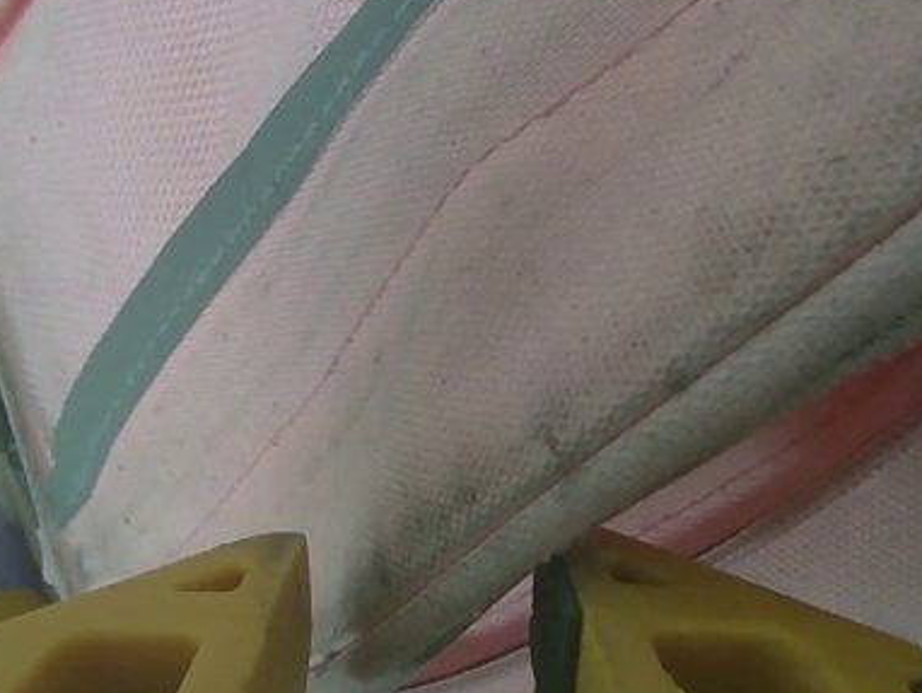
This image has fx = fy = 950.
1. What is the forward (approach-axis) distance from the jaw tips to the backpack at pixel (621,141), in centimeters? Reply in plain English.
The approach-axis offset between the TCP and the backpack at pixel (621,141) is 0.7 cm.
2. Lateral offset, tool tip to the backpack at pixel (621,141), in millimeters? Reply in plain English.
Lining my fingers up with the backpack at pixel (621,141) takes a sideways move of 15 mm right.
